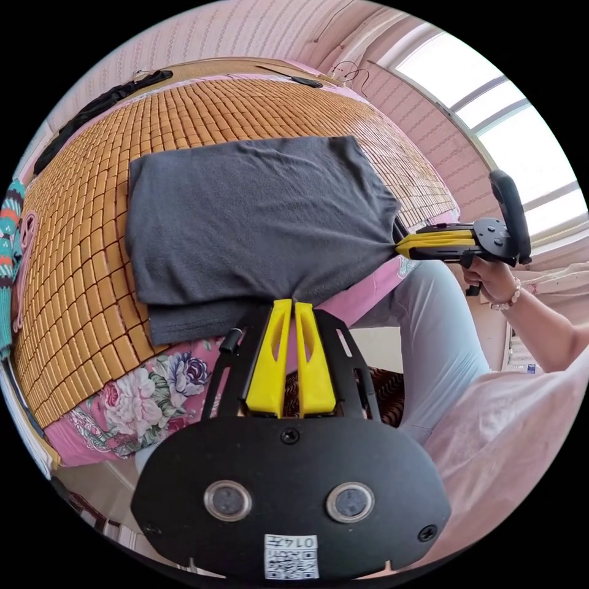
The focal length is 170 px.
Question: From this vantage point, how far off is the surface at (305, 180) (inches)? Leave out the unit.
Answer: 11.5

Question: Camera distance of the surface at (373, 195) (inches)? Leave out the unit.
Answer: 14.2

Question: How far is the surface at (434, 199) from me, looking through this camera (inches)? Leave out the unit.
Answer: 21.6

